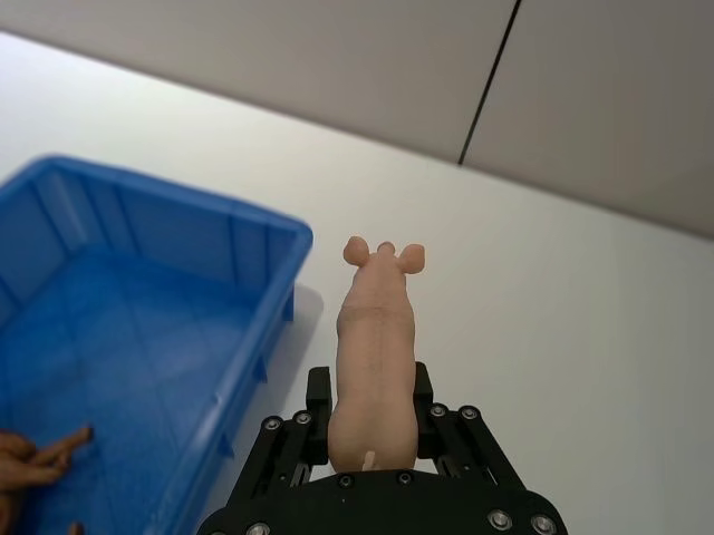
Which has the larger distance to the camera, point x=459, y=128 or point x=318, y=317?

point x=459, y=128

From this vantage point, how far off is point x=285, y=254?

0.271 meters

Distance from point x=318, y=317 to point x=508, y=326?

0.139 meters

